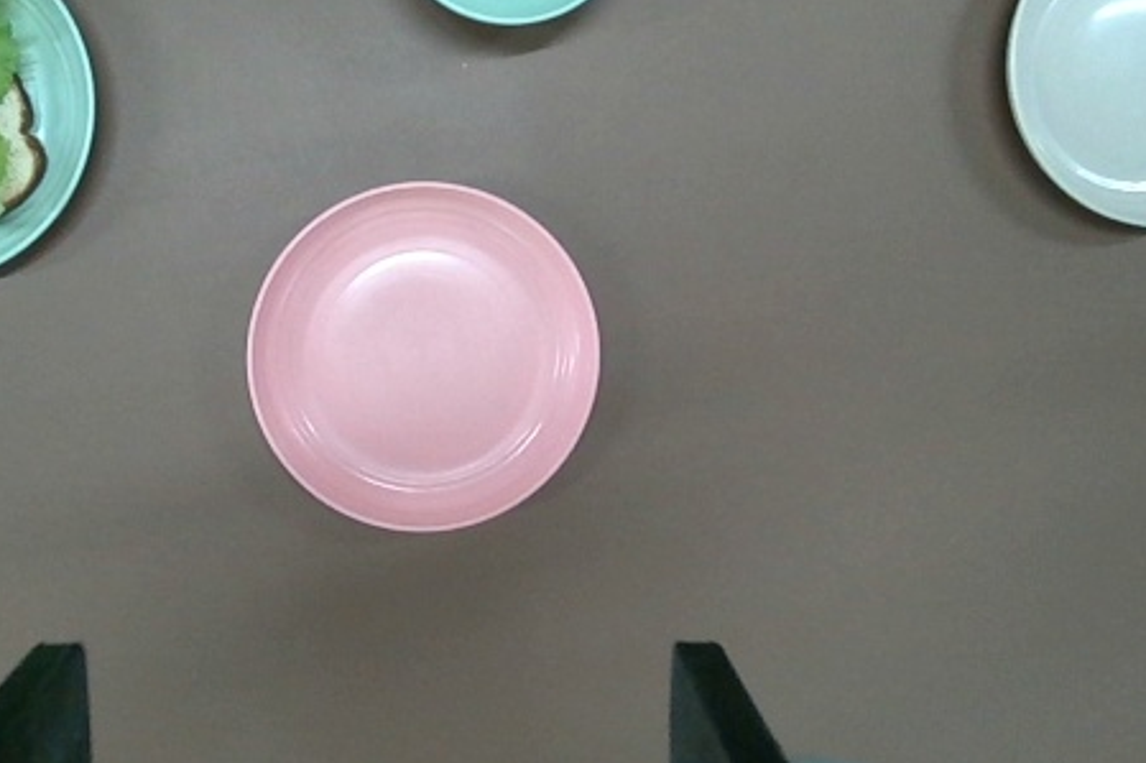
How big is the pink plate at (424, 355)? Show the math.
Actual size ≈ 19.8 cm
Edges: (246, 357), (598, 357)
Size in the image = 598 - 246 = 352 px
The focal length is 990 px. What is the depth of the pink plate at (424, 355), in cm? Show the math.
Depth = focal length · actual size / size in the image = 990 · 19.8 / 352 = 55.7 cm
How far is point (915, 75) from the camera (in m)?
0.58
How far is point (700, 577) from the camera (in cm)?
59.5
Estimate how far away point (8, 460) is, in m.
0.56
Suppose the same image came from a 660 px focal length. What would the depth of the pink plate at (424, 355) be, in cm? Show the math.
Depth = focal length · actual size / size in the image = 660 · 19.8 / 352 = 37.1 cm
